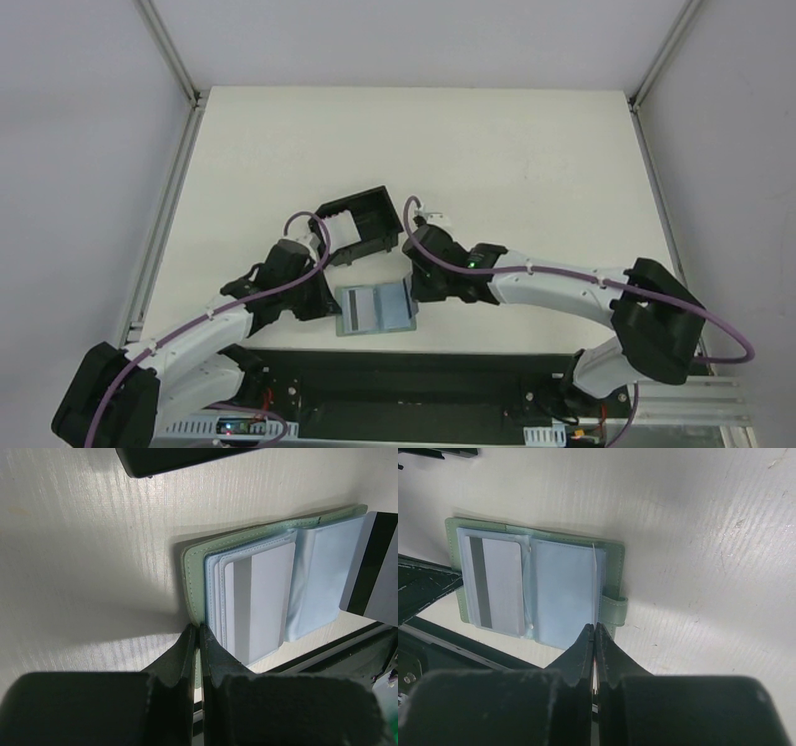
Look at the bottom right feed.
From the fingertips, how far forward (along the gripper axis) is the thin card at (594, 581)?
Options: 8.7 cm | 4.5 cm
4.5 cm
